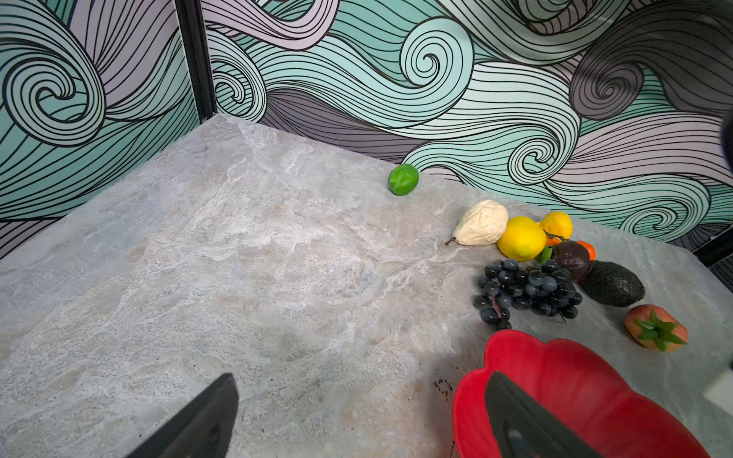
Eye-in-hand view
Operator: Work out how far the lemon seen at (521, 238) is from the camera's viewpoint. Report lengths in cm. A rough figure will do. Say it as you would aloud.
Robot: Forty-two centimetres.
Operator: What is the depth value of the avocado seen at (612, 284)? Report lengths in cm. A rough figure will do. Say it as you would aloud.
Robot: Thirty-nine centimetres.
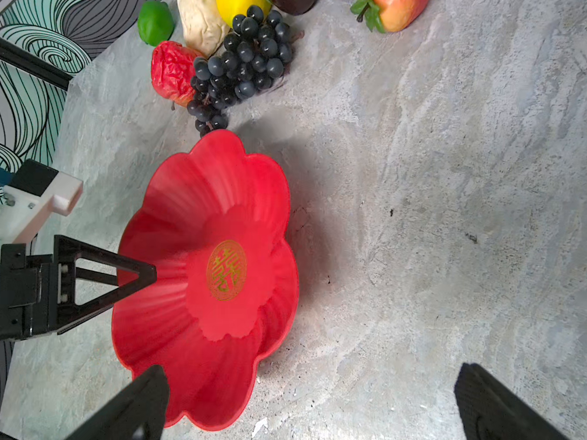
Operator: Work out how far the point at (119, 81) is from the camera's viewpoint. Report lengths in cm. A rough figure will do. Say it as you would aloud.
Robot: Fifty-eight centimetres.
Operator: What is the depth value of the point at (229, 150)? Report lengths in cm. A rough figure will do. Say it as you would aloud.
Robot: Thirty centimetres.
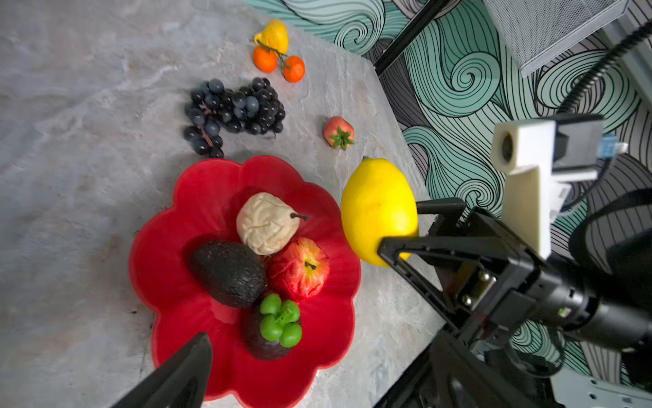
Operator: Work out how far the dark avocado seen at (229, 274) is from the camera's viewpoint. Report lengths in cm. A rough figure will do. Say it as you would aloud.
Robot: Twenty-two centimetres.
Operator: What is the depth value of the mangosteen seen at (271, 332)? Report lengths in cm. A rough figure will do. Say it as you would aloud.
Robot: Twenty-two centimetres.
